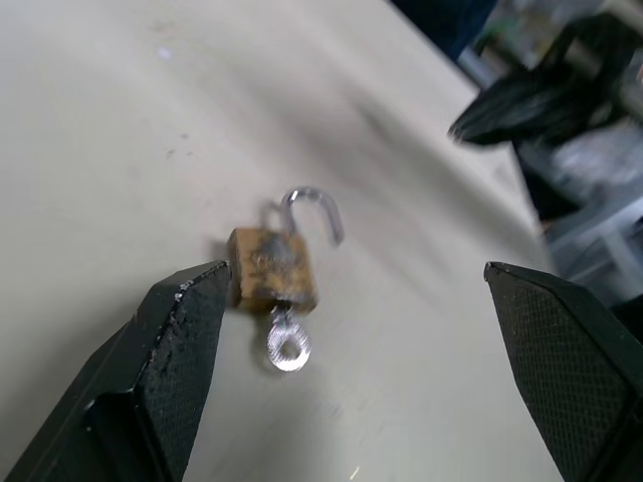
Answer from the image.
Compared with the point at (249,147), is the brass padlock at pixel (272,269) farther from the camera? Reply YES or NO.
NO.
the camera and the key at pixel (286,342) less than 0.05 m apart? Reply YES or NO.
NO.
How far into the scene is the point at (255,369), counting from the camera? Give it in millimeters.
97 mm.
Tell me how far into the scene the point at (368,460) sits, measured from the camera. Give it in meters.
0.102 m.
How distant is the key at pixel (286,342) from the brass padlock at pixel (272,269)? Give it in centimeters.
2.1 cm.
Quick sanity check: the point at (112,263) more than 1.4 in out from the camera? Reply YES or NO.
YES.
